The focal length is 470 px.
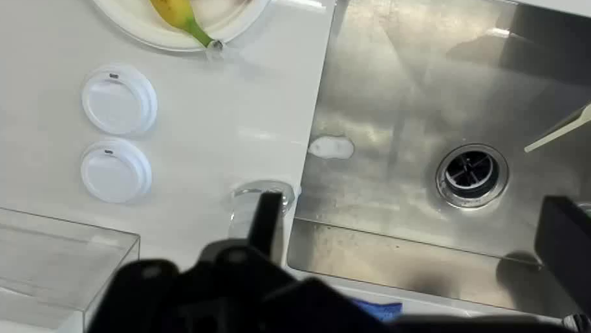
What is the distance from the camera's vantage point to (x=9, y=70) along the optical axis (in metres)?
0.591

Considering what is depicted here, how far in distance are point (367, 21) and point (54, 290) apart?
0.519 meters

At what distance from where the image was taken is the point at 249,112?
583 mm

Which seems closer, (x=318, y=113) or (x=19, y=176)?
(x=19, y=176)

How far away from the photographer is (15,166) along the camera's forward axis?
64.5 cm

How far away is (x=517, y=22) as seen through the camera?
0.644 m

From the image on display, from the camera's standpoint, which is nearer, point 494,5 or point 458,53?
point 494,5

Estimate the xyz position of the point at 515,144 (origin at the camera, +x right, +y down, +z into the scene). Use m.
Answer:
(0.351, -0.036, 0.739)

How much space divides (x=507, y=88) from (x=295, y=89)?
34.4 centimetres

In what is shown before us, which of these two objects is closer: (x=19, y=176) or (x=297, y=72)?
(x=297, y=72)

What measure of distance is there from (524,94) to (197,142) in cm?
48.4

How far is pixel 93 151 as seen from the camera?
0.607 meters

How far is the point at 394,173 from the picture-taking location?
779mm

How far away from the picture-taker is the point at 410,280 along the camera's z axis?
2.395 feet

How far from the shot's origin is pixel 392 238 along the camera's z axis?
0.829 meters

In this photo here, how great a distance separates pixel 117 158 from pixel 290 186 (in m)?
0.220

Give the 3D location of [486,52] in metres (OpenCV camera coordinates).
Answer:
(0.275, -0.164, 0.670)

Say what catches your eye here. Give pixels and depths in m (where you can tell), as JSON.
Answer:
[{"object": "sink", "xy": [395, 102], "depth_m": 0.724}, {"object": "clear bottle", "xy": [244, 214]}]
